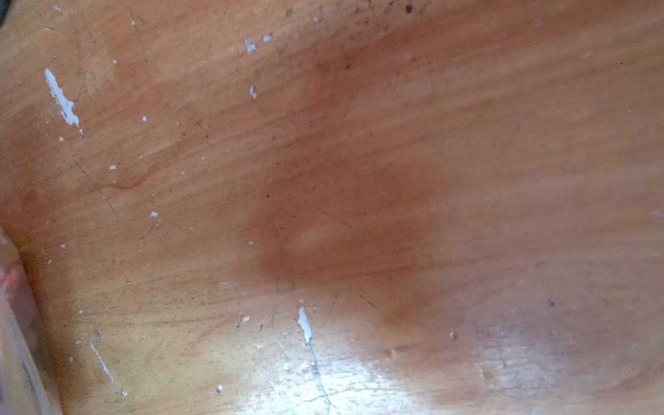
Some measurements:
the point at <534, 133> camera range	12.1 centimeters
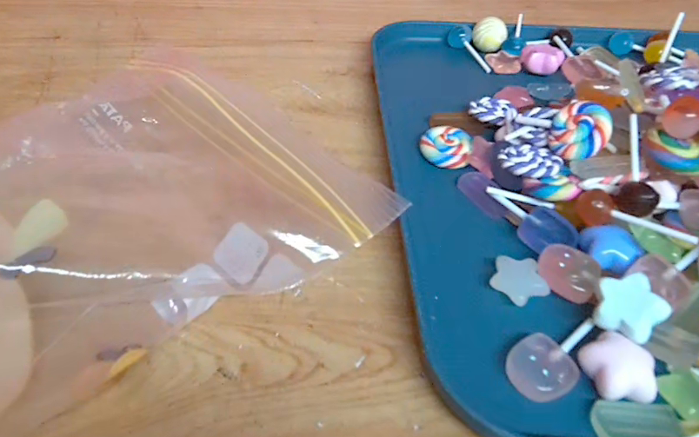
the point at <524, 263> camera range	25.7 centimeters
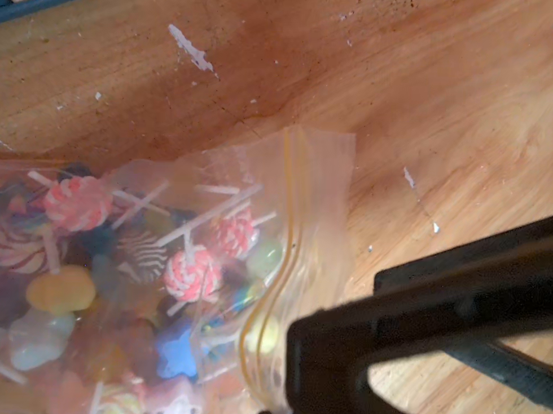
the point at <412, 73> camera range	23.6 centimeters
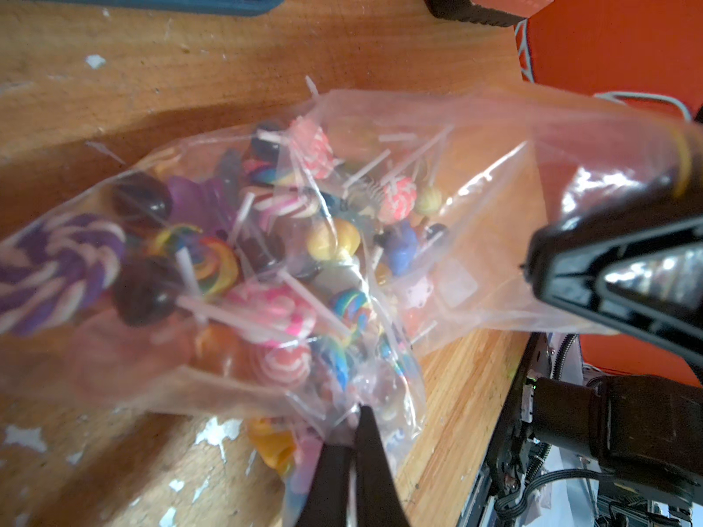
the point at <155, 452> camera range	9.8 centimeters
